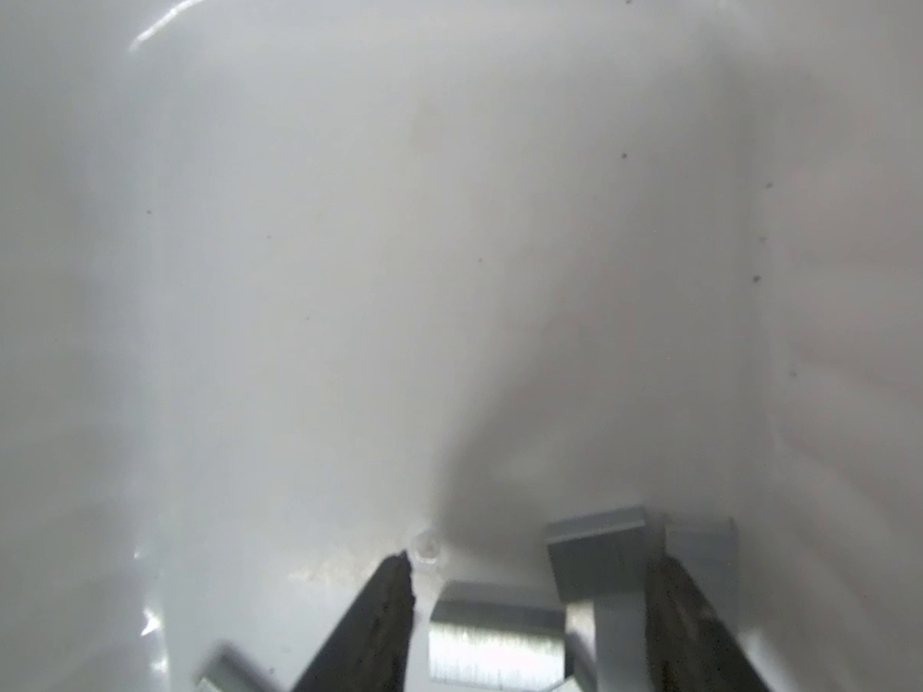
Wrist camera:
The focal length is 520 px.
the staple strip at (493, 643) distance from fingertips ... 2.0 centimetres.
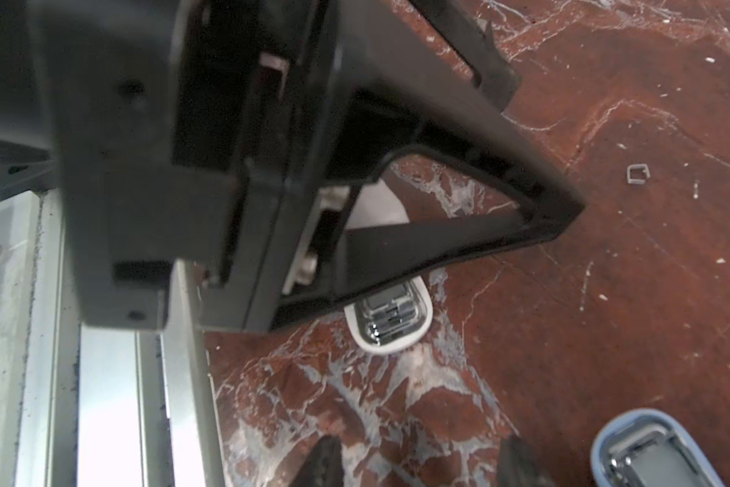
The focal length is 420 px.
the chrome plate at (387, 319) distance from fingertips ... 5.6 centimetres.
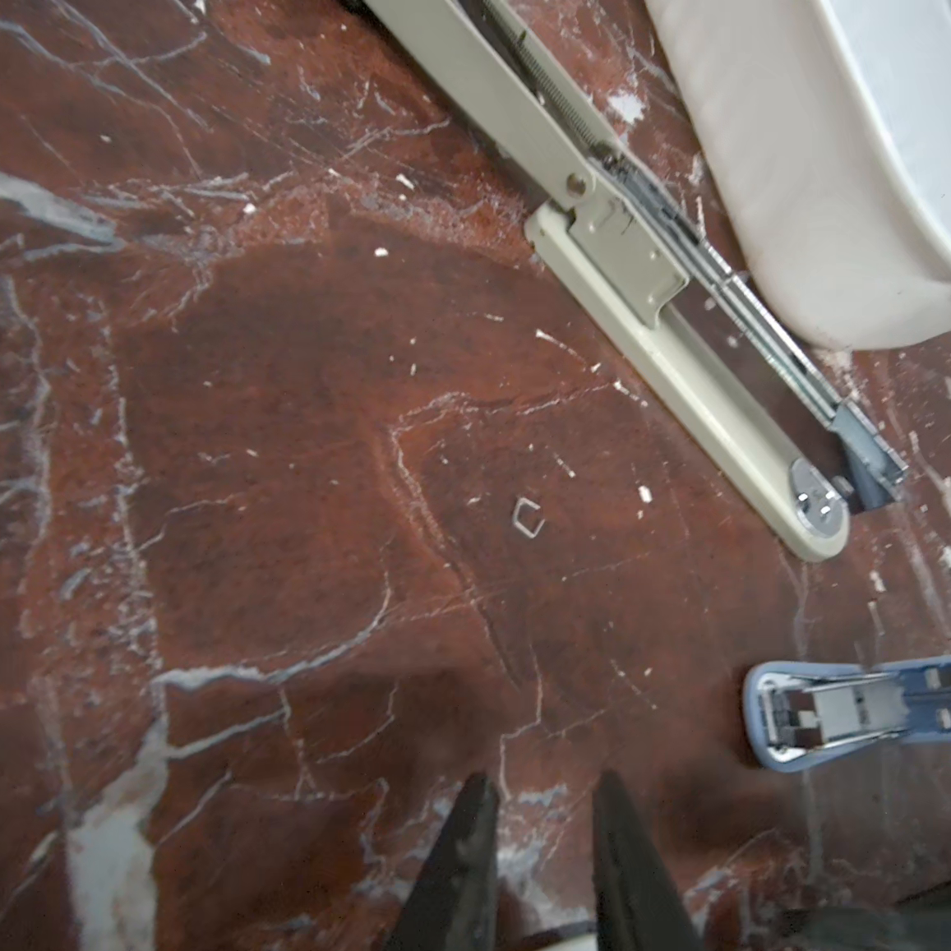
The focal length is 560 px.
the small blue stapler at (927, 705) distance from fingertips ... 14.7 centimetres.
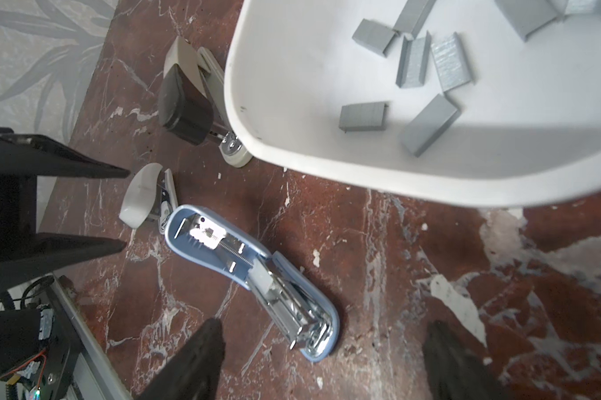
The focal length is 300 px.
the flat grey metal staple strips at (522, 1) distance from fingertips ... 14.8 centimetres.
